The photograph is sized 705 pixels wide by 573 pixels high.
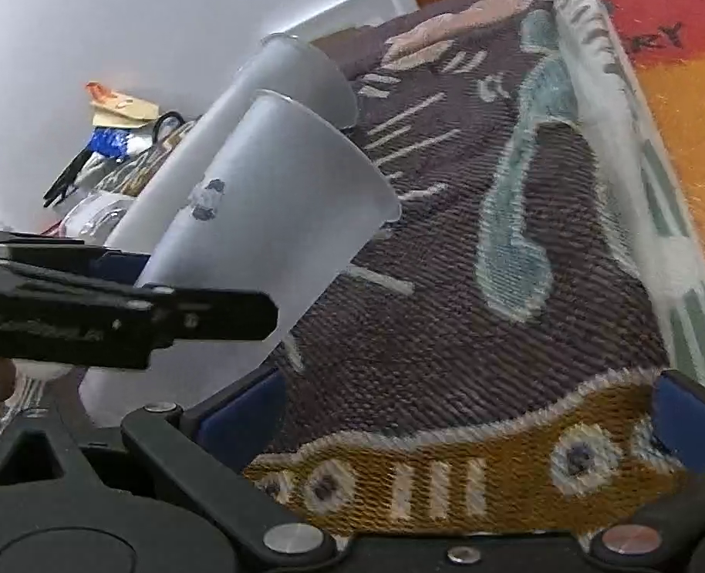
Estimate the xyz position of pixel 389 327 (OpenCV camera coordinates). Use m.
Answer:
(0.014, 0.016, 0.227)

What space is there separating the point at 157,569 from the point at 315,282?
0.168 meters

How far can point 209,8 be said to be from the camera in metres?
1.702

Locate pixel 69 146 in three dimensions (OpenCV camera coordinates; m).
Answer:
(-1.233, -0.555, 2.193)

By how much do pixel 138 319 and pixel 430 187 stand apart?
0.163 meters

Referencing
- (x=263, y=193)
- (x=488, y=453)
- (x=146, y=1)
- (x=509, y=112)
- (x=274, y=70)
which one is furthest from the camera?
(x=146, y=1)

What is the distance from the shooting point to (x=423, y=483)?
17.0cm

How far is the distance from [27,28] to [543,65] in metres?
2.253

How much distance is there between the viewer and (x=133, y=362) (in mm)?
162

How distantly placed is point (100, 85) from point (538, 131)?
2.148m

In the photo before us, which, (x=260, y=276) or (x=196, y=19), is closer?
(x=260, y=276)

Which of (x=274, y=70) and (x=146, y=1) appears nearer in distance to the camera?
(x=274, y=70)

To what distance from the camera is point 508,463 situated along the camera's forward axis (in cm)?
15.7

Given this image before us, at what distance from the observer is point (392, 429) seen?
18.9 cm

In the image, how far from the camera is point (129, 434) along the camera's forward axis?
0.280 ft

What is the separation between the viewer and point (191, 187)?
320 millimetres

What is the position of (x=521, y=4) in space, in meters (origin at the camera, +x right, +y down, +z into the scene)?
(0.117, -0.205, 0.369)

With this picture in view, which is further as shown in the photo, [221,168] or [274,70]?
[274,70]

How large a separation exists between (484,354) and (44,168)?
102.86 inches

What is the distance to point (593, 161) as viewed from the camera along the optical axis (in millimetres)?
199

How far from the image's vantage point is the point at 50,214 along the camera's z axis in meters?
2.476

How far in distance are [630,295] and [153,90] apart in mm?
2105

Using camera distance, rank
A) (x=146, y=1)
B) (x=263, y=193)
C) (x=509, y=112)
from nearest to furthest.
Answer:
(x=263, y=193)
(x=509, y=112)
(x=146, y=1)
